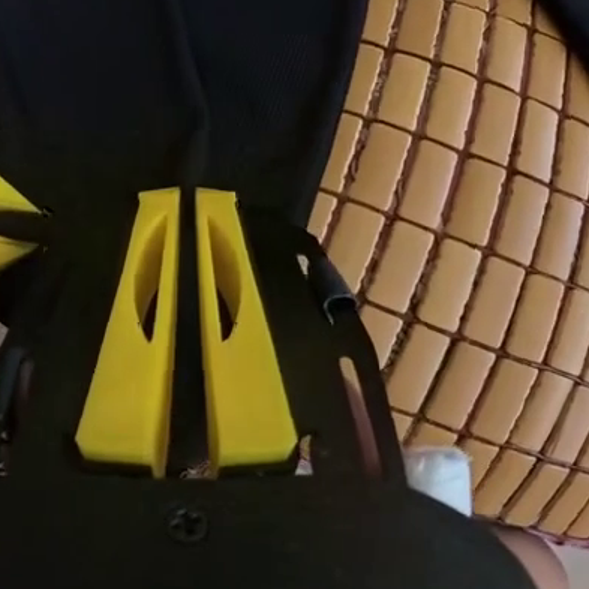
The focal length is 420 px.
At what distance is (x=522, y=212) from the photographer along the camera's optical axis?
168 mm

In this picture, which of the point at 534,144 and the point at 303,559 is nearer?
the point at 303,559

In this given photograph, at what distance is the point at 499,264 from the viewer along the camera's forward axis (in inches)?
6.67

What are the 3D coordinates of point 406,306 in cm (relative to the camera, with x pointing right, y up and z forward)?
(4.6, -0.6, 17.2)

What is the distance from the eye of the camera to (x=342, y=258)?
6.76 inches

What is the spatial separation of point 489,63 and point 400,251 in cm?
9.4

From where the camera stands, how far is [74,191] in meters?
0.174

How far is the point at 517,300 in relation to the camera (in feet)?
0.558

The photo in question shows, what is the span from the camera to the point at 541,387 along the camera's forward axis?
0.172m

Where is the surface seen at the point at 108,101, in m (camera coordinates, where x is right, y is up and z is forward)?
(-0.087, 0.090, 0.170)

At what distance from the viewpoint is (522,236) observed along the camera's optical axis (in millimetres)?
168

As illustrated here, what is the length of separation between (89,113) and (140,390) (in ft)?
0.533

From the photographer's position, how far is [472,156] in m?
0.167

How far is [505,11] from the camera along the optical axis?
161mm

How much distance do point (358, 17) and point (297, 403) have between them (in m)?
0.169

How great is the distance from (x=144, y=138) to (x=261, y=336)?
5.28 inches

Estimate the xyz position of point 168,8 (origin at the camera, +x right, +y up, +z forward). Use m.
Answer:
(-0.057, 0.138, 0.165)

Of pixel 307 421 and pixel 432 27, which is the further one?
pixel 432 27

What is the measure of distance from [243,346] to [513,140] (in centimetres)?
15.6

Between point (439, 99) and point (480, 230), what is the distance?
5.7 cm

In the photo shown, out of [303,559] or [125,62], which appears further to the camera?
[125,62]
